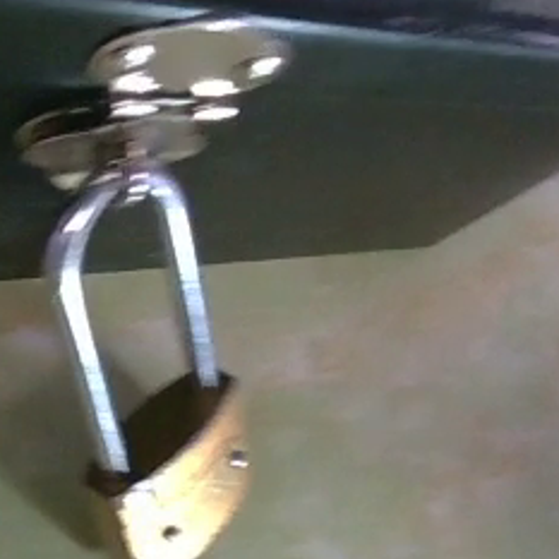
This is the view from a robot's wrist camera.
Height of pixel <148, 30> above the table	8 cm
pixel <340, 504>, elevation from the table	0 cm
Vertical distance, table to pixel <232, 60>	8 cm
